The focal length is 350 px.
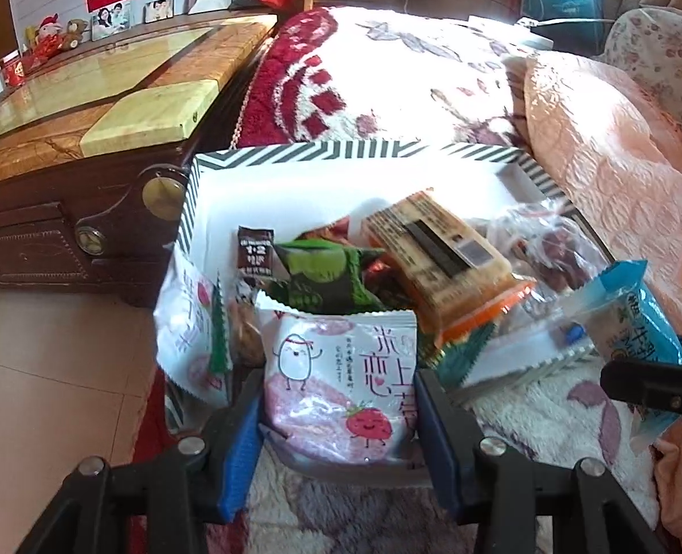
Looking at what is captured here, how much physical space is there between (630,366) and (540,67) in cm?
37.7

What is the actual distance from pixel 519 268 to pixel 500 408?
86 millimetres

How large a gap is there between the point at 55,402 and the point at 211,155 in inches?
26.33

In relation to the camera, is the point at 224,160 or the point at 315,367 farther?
the point at 224,160

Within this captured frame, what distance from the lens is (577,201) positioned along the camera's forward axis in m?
0.277

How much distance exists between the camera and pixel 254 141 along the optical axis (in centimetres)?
33.4

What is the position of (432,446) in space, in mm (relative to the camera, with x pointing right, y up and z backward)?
(26, -47, -88)

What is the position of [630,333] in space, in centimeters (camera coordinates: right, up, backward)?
(11.6, -2.2, -10.5)

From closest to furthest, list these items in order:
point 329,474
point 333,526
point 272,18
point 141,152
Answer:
1. point 329,474
2. point 333,526
3. point 141,152
4. point 272,18

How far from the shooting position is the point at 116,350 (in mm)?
620

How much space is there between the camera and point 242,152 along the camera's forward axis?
0.894 feet

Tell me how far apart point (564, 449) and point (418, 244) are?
162 millimetres

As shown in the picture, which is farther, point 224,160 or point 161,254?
point 161,254

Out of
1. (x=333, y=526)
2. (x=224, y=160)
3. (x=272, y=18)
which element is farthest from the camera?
(x=272, y=18)

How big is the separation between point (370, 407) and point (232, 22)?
44.12 inches

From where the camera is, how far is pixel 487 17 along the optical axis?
859 mm

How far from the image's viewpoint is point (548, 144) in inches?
11.64

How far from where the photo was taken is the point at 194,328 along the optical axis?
6.15 inches

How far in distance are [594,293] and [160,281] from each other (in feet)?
2.122

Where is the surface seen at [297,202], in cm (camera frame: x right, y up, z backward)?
(-3.5, 6.0, -27.6)

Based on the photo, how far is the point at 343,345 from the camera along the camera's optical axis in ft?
0.378

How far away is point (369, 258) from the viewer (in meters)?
0.195

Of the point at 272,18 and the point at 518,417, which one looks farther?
the point at 272,18
